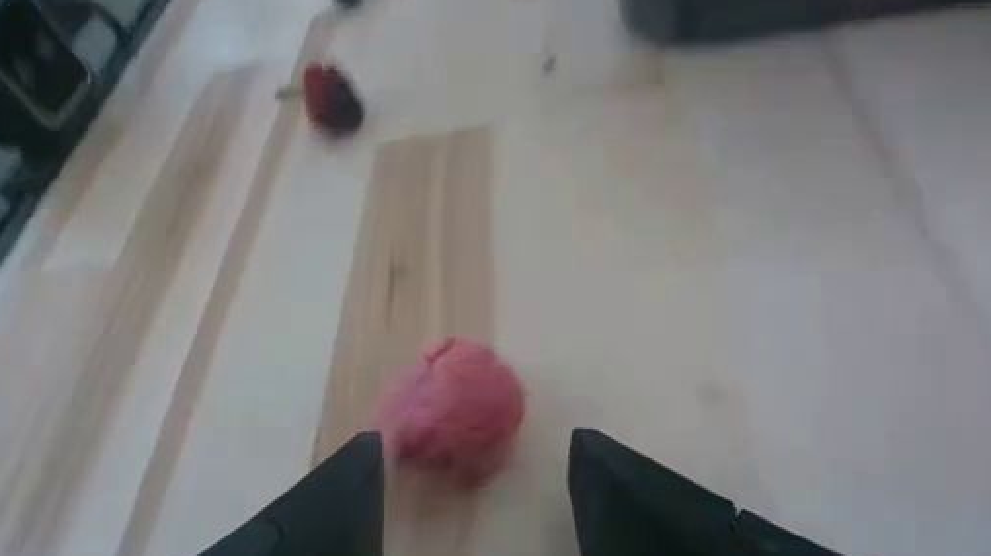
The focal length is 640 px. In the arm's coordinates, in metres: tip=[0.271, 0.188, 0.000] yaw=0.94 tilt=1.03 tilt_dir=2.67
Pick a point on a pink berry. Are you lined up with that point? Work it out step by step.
Pink berry: pixel (453, 404)
Where the gripper would land, going straight down: (496, 497)
Gap right in the picture: about -0.003 m
Gap up in the picture: about 0.010 m
Picture right, in the arm's axes = (cos(yaw), sin(yaw)) = (cos(0.94), sin(0.94)) = (0.590, 0.808)
Picture up, in the arm's axes = (-sin(yaw), cos(yaw)) = (-0.808, 0.590)
Move = gap right * picture right + gap up * picture up = -0.003 * (0.590, 0.808) + 0.010 * (-0.808, 0.590) = (-0.010, 0.003) m
New position = tip + move = (0.271, 0.188) + (-0.010, 0.003) = (0.261, 0.191) m
Length of the move = sqrt((-0.010)^2 + 0.003^2) = 0.010 m
Lined up (within 0.02 m)? 0.010 < 0.02, so yes
